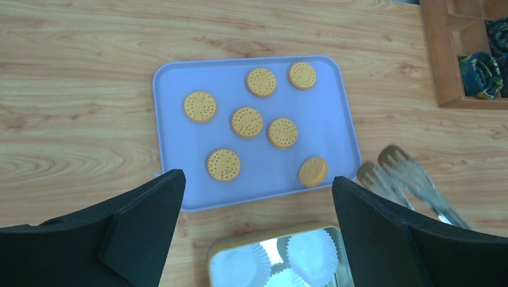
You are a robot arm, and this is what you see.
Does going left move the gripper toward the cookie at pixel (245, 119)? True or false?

True.

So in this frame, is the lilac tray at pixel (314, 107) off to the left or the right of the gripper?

Right.

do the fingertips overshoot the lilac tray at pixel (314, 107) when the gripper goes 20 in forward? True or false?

True.

